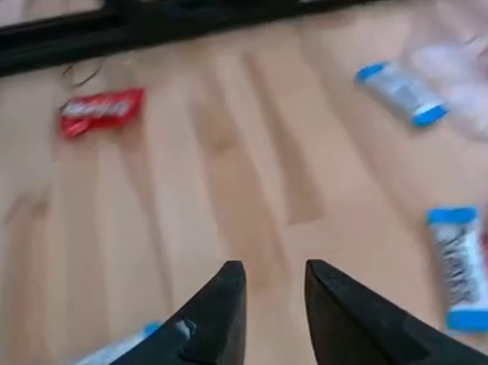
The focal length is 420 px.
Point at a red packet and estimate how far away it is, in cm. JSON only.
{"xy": [106, 110], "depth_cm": 40.5}
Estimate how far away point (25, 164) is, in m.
0.384
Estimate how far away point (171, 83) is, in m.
0.442
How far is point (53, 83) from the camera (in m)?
0.453
